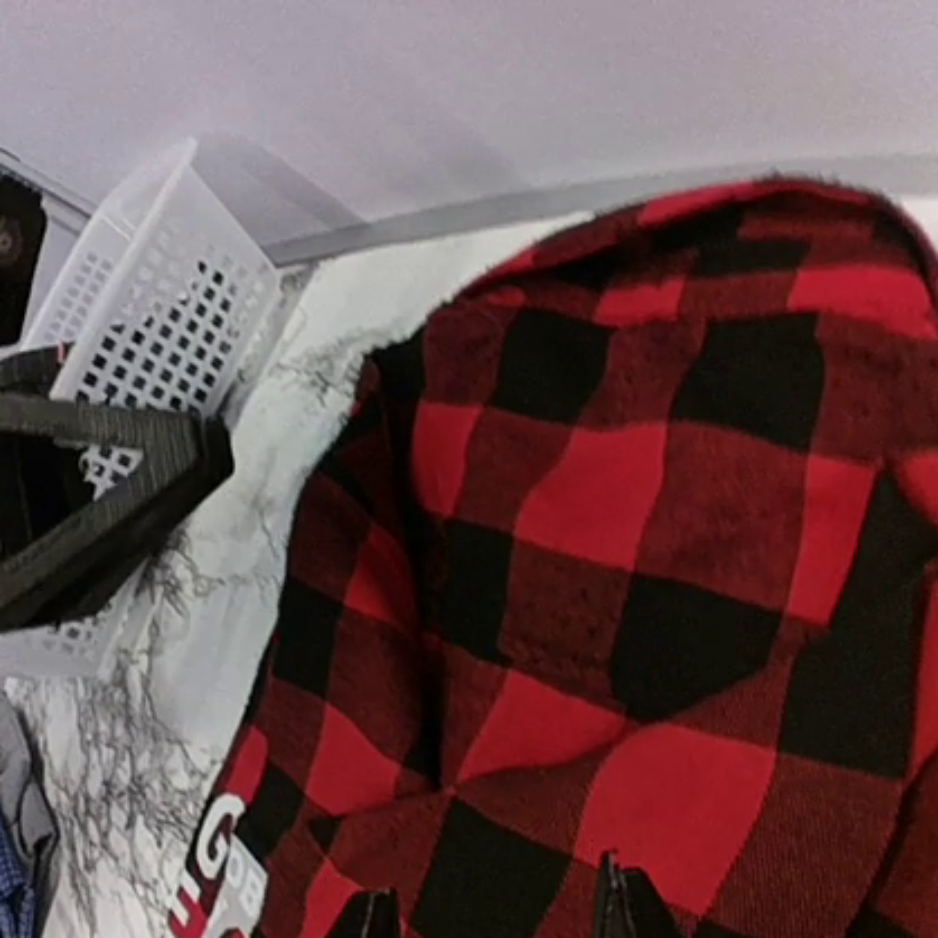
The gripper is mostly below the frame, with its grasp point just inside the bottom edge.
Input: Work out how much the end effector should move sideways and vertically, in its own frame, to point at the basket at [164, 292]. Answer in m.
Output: 0.163 meters to the left / 0.037 meters up
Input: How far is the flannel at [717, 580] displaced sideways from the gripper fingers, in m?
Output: 0.059 meters to the right
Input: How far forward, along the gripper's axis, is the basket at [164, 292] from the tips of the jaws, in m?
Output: 0.341 meters
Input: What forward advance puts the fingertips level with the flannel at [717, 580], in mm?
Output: 93 millimeters
